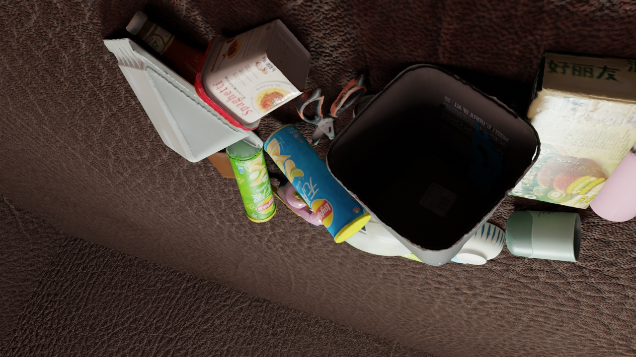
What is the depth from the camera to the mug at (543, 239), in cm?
79.6
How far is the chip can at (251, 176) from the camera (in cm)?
95.3
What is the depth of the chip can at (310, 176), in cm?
76.2
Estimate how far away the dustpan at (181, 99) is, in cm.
75.8
